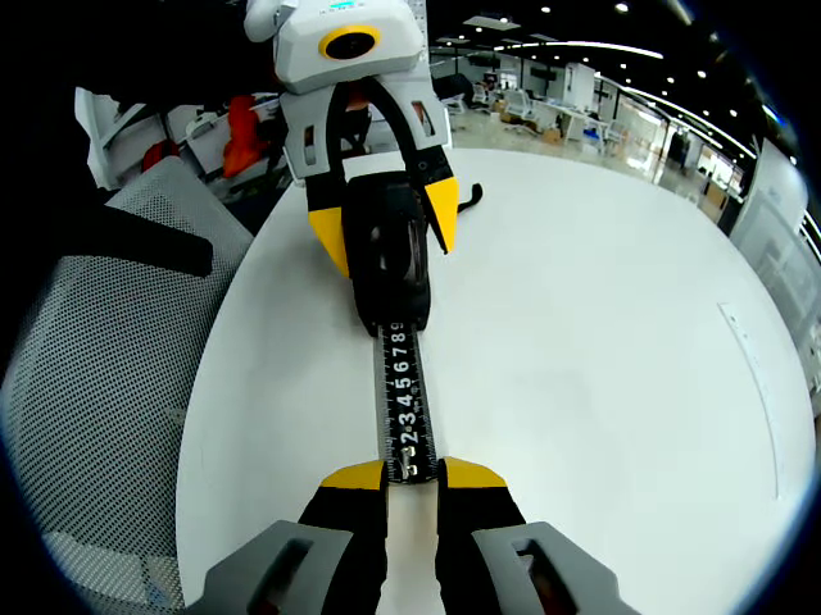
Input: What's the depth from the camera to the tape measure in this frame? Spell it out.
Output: five inches
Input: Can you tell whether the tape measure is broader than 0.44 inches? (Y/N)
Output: Y
